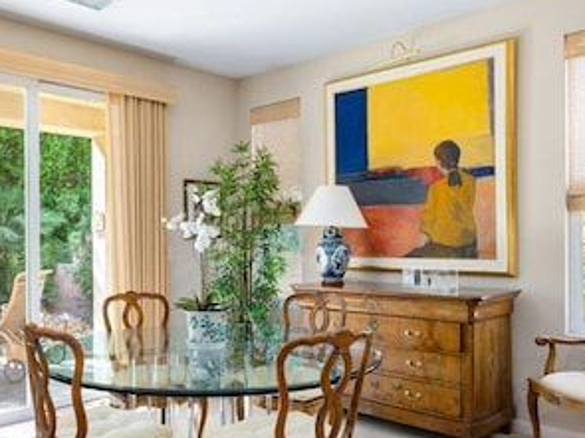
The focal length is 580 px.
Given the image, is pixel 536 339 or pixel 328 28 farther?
pixel 328 28

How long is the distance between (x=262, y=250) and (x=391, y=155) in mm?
1740

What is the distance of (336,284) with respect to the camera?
165 inches

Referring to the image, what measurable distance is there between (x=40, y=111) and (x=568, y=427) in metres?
3.98

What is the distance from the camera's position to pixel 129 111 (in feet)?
14.5

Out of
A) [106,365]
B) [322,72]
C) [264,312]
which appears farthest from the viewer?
[322,72]

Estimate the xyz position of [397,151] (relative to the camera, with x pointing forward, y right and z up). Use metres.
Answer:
(4.34, 0.72, 0.48)

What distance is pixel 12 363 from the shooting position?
3.73 metres

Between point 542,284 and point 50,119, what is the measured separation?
11.3ft

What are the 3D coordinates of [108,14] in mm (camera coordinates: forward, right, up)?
(3774, -1234, 1346)

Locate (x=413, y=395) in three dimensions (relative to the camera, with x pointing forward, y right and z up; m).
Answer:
(3.61, 0.71, -1.08)

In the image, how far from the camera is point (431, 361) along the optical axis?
3538 mm

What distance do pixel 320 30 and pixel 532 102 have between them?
1.48m

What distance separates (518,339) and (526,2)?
209cm

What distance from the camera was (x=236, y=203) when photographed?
290 cm

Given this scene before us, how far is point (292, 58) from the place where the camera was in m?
4.87

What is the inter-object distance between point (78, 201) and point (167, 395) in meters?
2.61

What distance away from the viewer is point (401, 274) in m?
4.35

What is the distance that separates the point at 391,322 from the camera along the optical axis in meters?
3.70

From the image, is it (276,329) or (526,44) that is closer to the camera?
(276,329)

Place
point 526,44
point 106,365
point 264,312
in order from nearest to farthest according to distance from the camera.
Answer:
point 106,365 < point 264,312 < point 526,44

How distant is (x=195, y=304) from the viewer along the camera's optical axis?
8.62 feet
